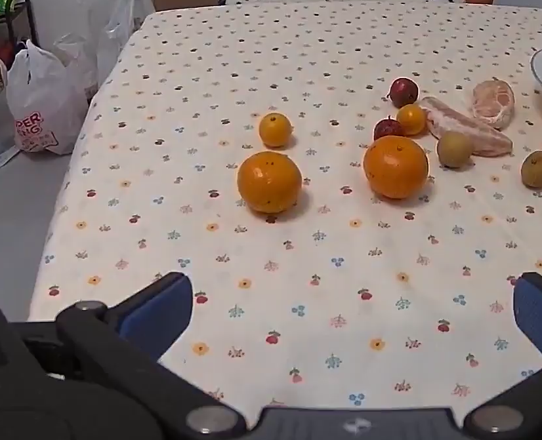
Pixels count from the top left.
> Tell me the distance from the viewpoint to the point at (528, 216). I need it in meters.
0.305 m
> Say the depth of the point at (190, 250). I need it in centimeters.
29.6 cm
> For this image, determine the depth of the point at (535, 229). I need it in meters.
0.297 m
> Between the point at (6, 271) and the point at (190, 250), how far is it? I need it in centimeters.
122.6 cm
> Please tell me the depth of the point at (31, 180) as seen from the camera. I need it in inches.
61.1 in
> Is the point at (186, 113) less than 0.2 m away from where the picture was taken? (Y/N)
N
